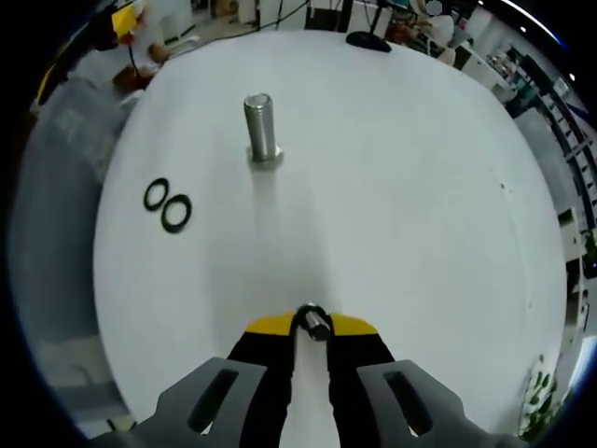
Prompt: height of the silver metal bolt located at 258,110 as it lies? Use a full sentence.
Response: As it sits, the silver metal bolt located at 258,110 is 6.4 centimeters tall.

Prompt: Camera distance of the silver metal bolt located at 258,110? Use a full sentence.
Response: The distance between the lens and the silver metal bolt located at 258,110 is 10.7 centimeters.

